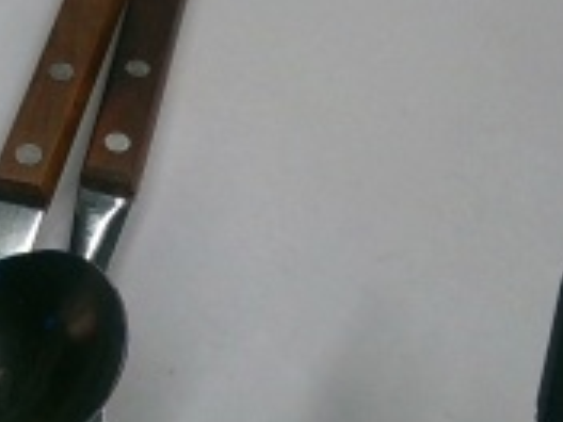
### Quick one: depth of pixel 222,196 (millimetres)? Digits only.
167

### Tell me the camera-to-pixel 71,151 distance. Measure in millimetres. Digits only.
159

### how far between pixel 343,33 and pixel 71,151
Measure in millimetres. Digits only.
101

